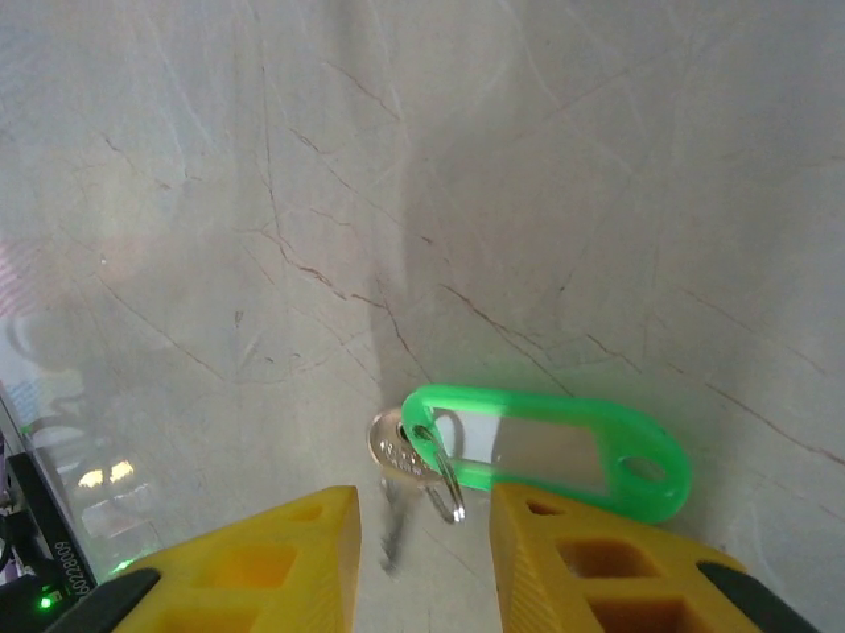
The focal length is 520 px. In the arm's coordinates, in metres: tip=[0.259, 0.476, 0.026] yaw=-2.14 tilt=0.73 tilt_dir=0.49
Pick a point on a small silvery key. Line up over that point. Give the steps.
Small silvery key: at (405, 475)
Where the gripper would land: (455, 493)
Offset right in the image ≈ -0.013 m
Offset up in the image ≈ 0.000 m
Image right, in the arm's axes = (cos(yaw), sin(yaw)) = (cos(-2.14), sin(-2.14)) = (-0.539, -0.842)
Image up, in the arm's axes = (-sin(yaw), cos(yaw)) = (0.842, -0.539)
Move = offset right * image right + offset up * image up = -0.013 * (-0.539, -0.842) + 0.000 * (0.842, -0.539) = (0.007, 0.011) m
Target = tip + move = (0.259, 0.476) + (0.007, 0.011) = (0.266, 0.487) m
Length of the move = sqrt(0.007^2 + 0.011^2) = 0.013 m
Lined up already (within 0.02 m)? 0.013 < 0.02, so yes
